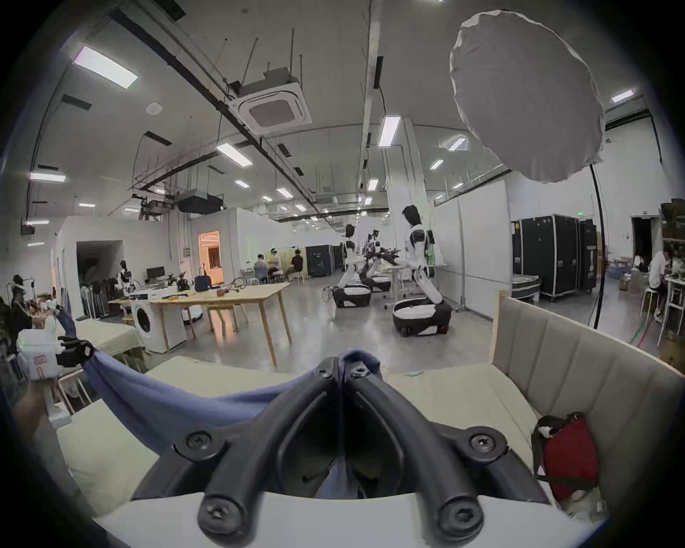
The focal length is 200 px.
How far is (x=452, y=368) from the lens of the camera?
83.6 cm

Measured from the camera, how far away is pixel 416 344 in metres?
2.03

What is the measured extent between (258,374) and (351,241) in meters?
2.94

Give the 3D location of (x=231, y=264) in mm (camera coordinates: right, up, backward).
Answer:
(-3960, 364, -6489)

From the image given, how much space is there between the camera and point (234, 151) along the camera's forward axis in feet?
10.73

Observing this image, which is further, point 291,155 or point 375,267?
point 291,155

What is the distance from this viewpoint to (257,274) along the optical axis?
6.16 metres

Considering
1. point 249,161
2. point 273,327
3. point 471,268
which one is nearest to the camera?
point 471,268

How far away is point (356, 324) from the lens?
2.92 meters

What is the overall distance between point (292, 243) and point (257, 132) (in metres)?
5.74

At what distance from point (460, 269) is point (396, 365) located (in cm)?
199.5

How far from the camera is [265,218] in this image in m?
7.91

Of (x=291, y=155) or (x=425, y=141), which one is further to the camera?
(x=291, y=155)

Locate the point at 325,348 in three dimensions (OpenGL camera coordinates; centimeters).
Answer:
(-19.2, -84.4, -222.1)

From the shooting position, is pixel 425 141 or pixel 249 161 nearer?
pixel 249 161

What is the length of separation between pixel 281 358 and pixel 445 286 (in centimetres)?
291.9

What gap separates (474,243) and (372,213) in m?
6.17

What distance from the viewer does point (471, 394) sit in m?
0.62

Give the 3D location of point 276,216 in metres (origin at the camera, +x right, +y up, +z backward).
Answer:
(-2.820, 2.485, -8.093)

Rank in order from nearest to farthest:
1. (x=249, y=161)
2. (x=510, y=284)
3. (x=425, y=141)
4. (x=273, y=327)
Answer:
1. (x=510, y=284)
2. (x=273, y=327)
3. (x=249, y=161)
4. (x=425, y=141)

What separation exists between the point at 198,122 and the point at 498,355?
21.295 ft

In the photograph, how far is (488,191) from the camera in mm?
1975

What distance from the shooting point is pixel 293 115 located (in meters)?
2.40
